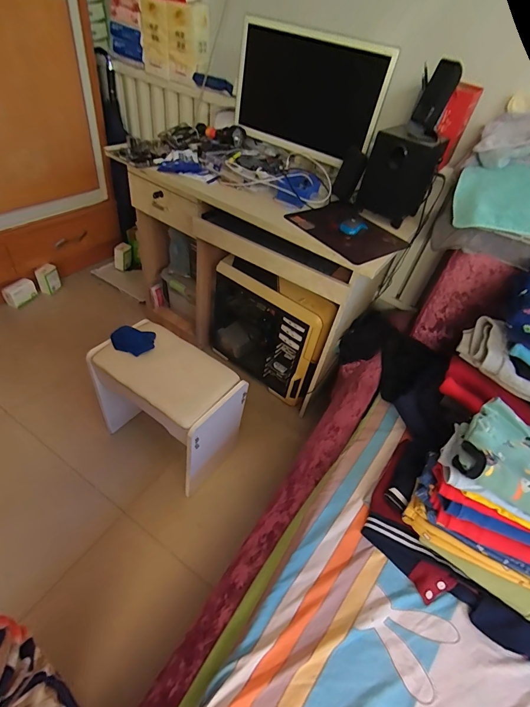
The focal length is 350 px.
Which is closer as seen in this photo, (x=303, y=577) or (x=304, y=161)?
(x=303, y=577)

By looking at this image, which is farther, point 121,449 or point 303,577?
point 121,449

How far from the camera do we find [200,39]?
1.330 m

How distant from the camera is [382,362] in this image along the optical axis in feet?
3.591

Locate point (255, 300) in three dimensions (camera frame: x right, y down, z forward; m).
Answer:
(-0.037, -0.215, 1.398)

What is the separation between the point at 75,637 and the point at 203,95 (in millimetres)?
1777

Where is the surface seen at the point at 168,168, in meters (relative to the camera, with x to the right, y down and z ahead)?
(-0.295, -0.566, 1.063)

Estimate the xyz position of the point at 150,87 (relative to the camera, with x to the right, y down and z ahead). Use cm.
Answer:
(-50.0, -116.2, 151.6)

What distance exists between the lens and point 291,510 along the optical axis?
81.2 centimetres

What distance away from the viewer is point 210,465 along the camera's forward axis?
114.4cm

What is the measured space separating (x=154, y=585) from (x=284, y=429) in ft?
1.981

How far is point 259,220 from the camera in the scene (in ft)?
3.277

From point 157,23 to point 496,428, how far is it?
1.812 metres

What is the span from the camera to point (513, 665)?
23.83 inches

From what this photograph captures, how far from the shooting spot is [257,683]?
0.547m

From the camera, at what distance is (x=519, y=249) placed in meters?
0.865

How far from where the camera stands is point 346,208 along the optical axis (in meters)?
1.045

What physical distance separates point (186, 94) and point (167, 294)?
2.754 ft

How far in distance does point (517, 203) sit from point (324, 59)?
73.5cm

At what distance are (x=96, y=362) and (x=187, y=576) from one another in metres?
0.625

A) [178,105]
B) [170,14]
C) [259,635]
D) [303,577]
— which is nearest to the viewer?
[259,635]

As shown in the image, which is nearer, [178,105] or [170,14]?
[170,14]

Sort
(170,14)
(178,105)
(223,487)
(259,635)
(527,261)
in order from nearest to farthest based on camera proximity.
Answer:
1. (259,635)
2. (527,261)
3. (223,487)
4. (170,14)
5. (178,105)
